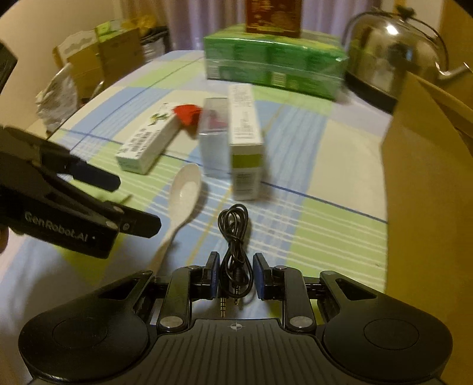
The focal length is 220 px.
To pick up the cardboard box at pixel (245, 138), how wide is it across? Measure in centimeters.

2.6cm

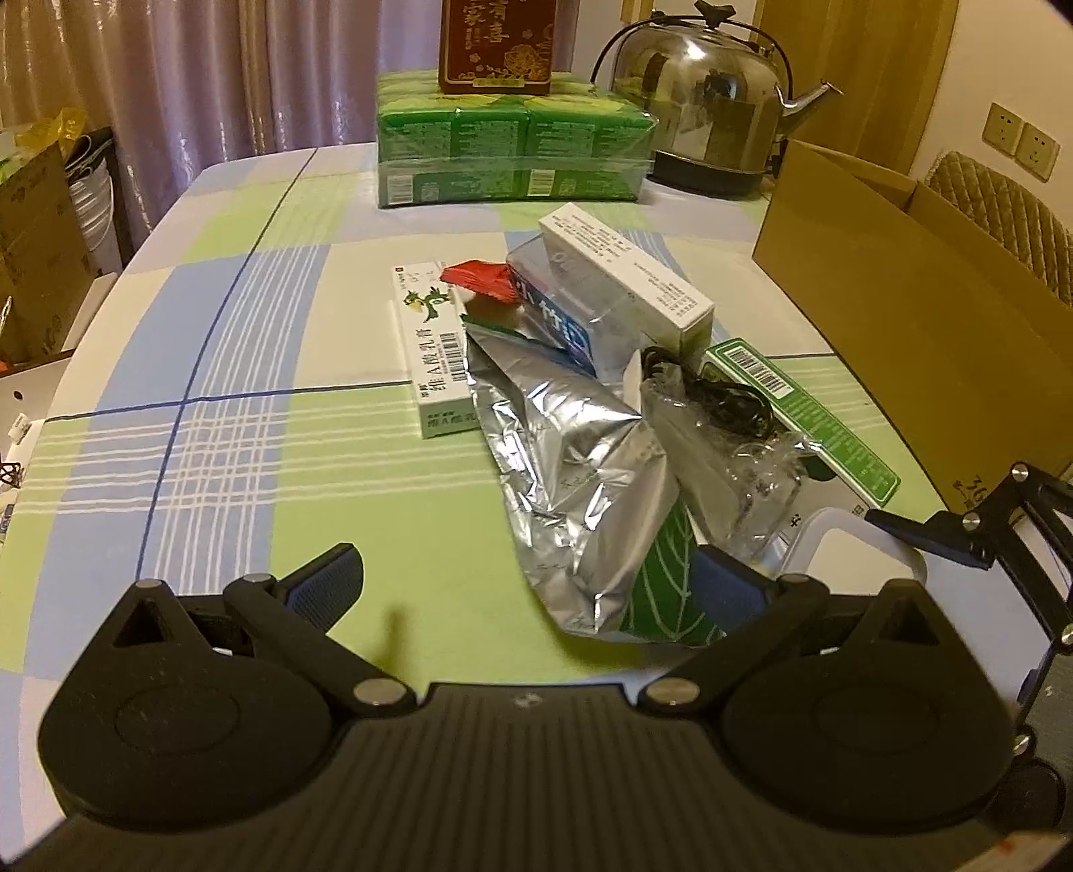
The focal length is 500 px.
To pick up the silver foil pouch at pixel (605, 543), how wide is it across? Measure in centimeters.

6.6cm

